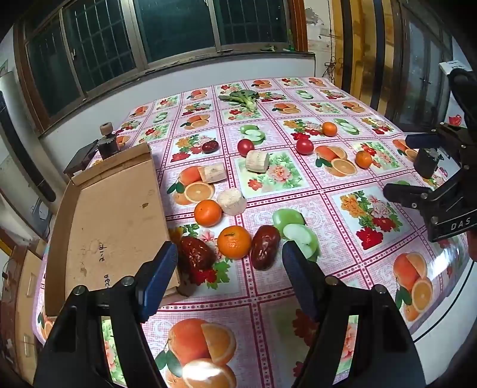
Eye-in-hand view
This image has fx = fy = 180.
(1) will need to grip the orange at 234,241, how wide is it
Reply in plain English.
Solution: The width across the orange at 234,241 works out to 3.4 cm.
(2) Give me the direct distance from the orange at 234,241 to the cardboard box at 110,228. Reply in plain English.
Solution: Measured point to point, the orange at 234,241 and the cardboard box at 110,228 are 19.4 cm apart.
